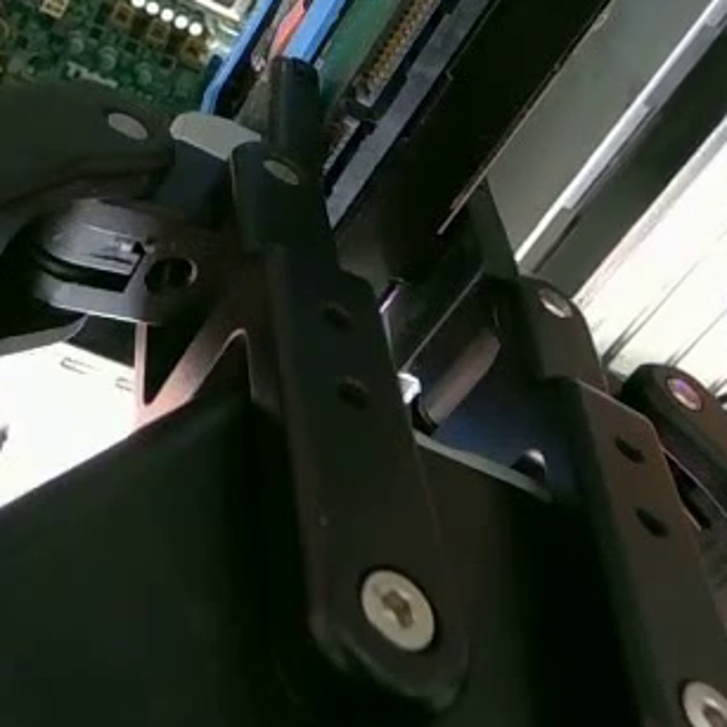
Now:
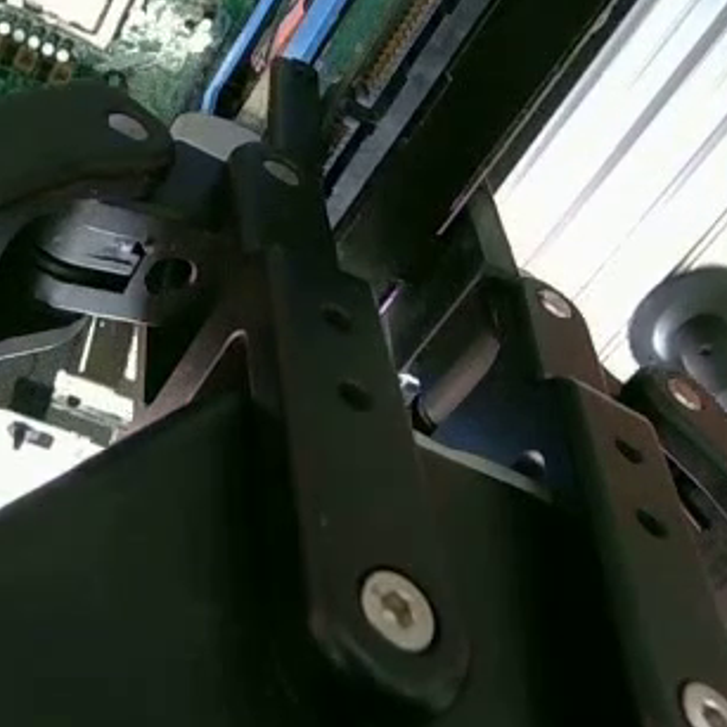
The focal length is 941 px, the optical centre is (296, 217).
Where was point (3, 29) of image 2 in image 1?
[137, 2]
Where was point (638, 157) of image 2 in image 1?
out of view
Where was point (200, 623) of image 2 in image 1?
on the gripper
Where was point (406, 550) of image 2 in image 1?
on the gripper
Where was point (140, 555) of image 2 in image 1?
on the gripper
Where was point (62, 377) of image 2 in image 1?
hidden
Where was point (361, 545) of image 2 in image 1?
on the gripper
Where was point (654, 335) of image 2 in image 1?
out of view
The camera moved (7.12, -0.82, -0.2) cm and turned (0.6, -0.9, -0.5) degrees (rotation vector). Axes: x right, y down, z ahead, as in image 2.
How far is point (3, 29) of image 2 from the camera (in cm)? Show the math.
Same point in image 1: (137, 2)
Lens distortion: small
Corrected for the turn = (137, 2) rotated by (-0.6, 0.9, 0.5) degrees = (154, 12)
Parallax in x = 154 − 3 = 151 px
Pixels from centre = 154 − 296 = -142 px
Depth = (focal length × move right − pixels from centre × move ahead) / parallax = (941 × 7.12 − (-142) × (-0.2)) / 151 = (6699.92 − 28.4) / 151 = 6671.52 / 151 = 44.2 cm
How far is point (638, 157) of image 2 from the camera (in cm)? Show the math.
Same point in image 1: out of view, so can't triangulate
Estimated depth ≈ 50.1 cm
